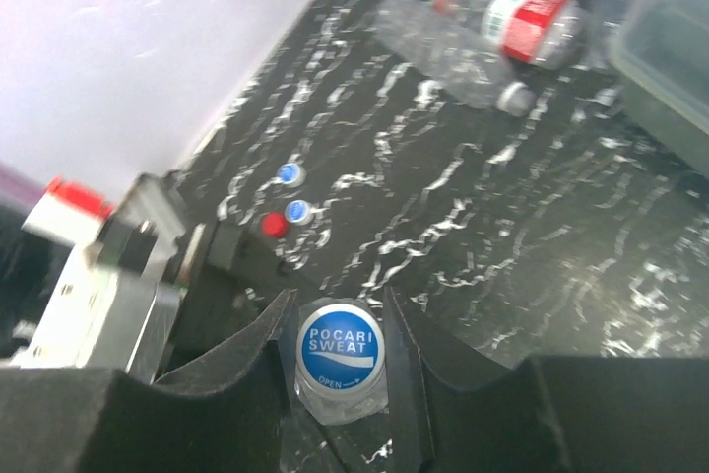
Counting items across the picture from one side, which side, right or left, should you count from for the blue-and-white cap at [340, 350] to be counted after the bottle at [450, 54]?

Right

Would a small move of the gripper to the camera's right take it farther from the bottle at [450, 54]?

No

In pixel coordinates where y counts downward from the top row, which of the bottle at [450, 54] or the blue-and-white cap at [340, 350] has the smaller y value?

The bottle

